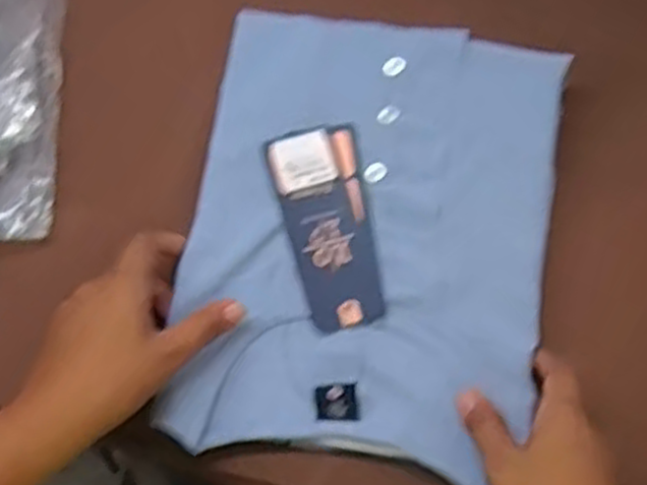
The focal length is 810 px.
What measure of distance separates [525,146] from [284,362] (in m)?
0.197

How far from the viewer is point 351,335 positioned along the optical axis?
18.72 inches

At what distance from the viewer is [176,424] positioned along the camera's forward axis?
45.4cm

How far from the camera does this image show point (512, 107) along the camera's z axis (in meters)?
0.500

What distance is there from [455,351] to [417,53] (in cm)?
18.6

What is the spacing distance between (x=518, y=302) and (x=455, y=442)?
0.090 meters

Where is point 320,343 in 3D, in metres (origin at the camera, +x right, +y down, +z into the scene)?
(-0.002, 0.059, 0.478)

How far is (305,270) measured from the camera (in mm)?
485

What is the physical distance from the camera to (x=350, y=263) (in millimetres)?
484

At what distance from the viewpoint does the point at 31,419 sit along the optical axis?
0.391 meters

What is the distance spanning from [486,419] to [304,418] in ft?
0.338

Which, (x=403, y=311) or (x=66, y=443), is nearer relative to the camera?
(x=66, y=443)

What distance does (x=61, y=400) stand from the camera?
1.300 ft

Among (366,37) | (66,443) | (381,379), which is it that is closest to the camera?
(66,443)

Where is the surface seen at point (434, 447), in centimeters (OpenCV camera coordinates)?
(6.3, 11.7, 46.6)

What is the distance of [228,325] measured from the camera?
45.3cm

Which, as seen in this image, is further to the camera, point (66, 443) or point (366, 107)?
point (366, 107)

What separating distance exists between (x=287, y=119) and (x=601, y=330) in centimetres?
24.9

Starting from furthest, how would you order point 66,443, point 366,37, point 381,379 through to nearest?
point 366,37
point 381,379
point 66,443

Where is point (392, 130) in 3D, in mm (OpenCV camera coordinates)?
(43, -69, 498)

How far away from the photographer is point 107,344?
418mm

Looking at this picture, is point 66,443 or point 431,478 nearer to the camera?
point 66,443
